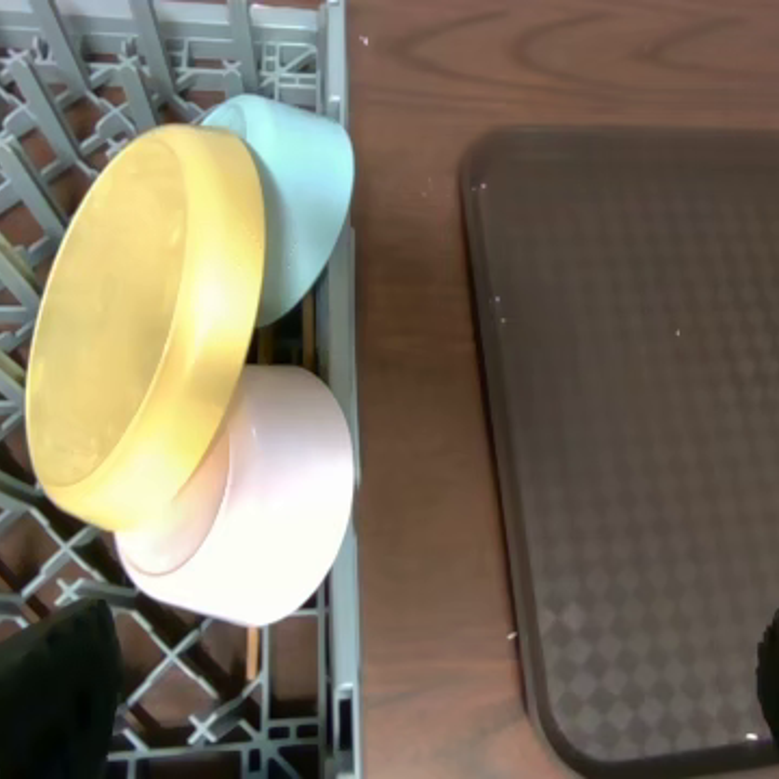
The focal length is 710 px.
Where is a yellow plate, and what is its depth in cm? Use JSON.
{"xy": [150, 295], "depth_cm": 26.2}
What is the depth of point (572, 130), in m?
0.485
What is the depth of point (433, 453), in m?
0.409
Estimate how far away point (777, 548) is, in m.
0.416
